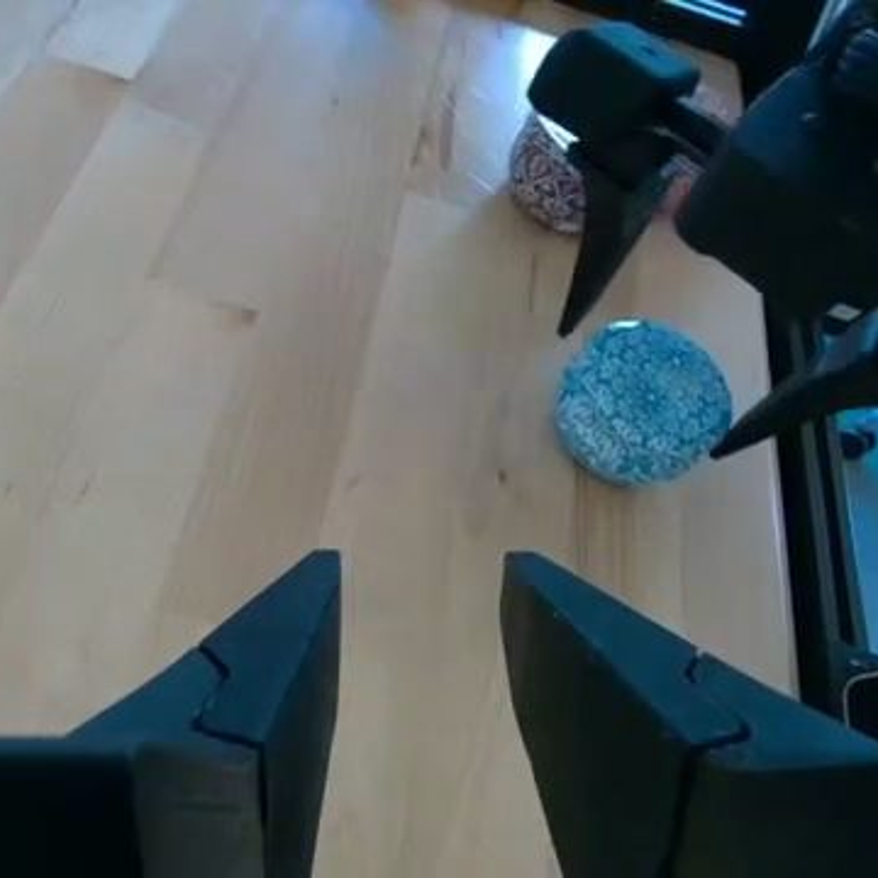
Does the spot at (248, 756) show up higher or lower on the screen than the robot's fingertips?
Lower
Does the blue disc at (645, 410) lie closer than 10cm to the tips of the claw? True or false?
False
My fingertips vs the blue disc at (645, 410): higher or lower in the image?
Lower
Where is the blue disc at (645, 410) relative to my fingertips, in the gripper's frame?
Right 10.0cm, down 3.2cm, forward 18.4cm
